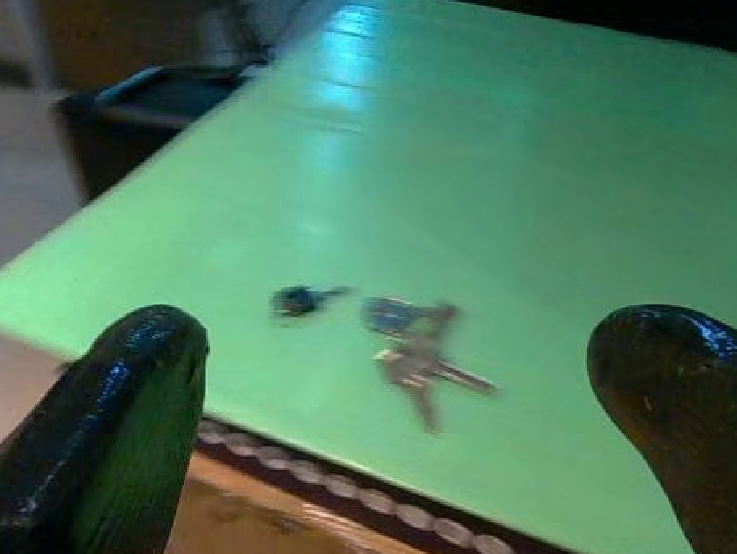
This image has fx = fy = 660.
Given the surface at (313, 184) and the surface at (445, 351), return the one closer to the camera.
surface at (445, 351)
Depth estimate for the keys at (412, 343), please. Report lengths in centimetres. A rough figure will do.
32
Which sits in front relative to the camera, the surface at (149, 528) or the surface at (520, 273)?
surface at (149, 528)
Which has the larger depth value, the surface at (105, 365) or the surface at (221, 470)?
surface at (221, 470)
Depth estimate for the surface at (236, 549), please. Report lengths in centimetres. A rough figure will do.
34
